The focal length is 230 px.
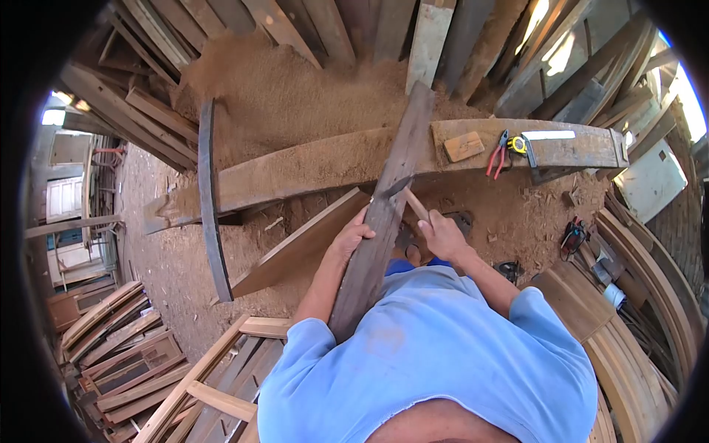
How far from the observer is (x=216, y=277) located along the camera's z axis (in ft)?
2.64

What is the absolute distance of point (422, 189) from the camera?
131.4 cm

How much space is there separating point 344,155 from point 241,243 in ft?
4.24

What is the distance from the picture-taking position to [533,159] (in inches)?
24.85

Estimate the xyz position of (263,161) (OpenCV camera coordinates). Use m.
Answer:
(-0.406, -0.261, 0.763)

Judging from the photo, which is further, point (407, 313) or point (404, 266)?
point (404, 266)

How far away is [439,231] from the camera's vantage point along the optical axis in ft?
1.57

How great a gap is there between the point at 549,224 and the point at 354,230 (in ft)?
4.64

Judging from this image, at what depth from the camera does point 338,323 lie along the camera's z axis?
1.478 ft

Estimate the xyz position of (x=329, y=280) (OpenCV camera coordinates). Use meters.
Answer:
(-0.089, 0.107, 0.474)

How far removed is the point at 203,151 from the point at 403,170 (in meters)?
0.88

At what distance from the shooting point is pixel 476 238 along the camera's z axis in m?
1.27

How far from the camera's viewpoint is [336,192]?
1.38 metres

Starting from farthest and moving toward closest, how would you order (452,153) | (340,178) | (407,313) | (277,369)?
(340,178) → (452,153) → (407,313) → (277,369)

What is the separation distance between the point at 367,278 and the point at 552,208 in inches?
55.89

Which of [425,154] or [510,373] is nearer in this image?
[510,373]

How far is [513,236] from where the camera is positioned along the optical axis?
1233 millimetres

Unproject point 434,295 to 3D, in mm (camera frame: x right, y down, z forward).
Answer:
(116, 119, 397)

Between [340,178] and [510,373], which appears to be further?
[340,178]

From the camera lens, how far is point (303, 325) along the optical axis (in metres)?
0.39

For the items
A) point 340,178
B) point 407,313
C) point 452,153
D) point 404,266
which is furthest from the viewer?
point 404,266

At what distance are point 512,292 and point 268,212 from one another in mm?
1466

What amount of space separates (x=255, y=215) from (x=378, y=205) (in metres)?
1.23
